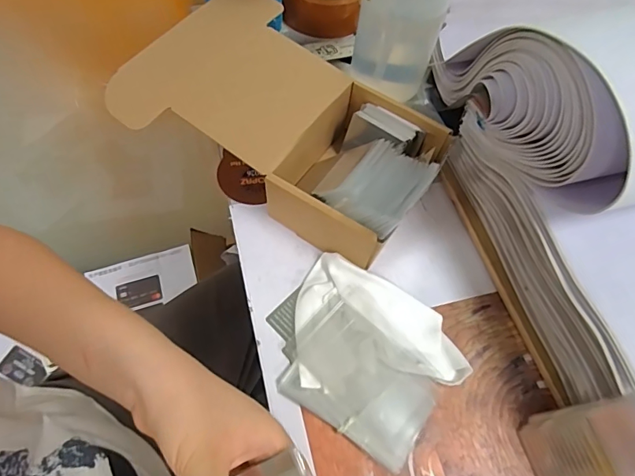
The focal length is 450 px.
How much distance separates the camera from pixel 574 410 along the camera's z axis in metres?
0.30

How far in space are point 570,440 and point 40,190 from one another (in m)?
1.04

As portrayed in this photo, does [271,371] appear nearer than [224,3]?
Yes

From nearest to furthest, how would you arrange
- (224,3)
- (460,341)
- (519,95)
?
(519,95), (460,341), (224,3)

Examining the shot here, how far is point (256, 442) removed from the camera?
0.26 m

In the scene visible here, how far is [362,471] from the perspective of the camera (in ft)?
1.00

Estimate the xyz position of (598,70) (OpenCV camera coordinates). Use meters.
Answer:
(0.149, -0.090, 0.244)

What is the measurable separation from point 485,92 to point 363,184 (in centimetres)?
11.9

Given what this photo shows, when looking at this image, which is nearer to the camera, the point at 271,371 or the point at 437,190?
the point at 271,371

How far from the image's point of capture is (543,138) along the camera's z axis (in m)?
0.29

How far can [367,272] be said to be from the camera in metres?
0.35

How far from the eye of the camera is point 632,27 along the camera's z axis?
268 mm

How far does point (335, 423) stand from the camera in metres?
0.31

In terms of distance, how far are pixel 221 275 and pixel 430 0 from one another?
0.45 metres

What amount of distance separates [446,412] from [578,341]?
96 mm

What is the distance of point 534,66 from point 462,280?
0.17 meters

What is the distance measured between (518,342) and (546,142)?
0.15 metres

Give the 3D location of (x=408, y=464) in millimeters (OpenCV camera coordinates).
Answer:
(58, 145, 309)

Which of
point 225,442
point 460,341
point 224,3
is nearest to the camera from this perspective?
point 225,442

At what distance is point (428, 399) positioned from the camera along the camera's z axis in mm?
320

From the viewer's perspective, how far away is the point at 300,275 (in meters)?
0.36

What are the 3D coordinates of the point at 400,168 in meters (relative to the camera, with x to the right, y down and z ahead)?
(0.057, -0.049, 0.315)
